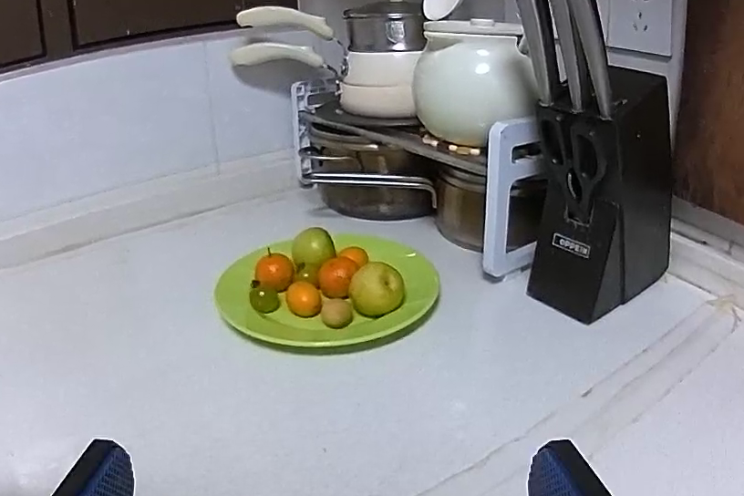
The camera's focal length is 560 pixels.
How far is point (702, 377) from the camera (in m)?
0.413
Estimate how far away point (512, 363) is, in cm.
46.1
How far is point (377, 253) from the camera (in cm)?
62.5
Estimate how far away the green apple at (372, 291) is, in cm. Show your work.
Actual size ≈ 5.0 cm
Edge pixels: (353, 303), (400, 275)
Apparent size = √((400 − 353)² + (303 − 275)²) = 55 px
Depth = focal length × actual size ÷ apparent size = 560 × 5.0 ÷ 55 = 50.9 cm
